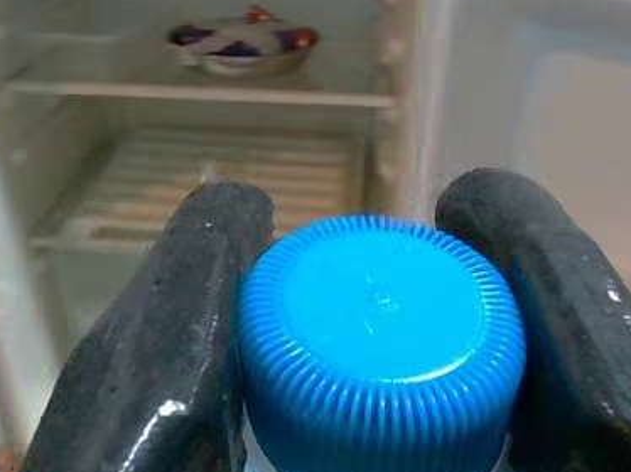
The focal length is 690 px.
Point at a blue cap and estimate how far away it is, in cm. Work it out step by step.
Location: (383, 337)
Opposite edges: (242, 366), (522, 366)
Size in the image = 522 - 242 = 280 px
Physical size ≈ 2.7 cm
Depth = focal length × physical size / size in the image = 690 × 2.7 / 280 = 6.7 cm
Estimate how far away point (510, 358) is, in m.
0.07
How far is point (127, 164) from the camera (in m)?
0.85
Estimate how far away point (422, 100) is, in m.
0.44
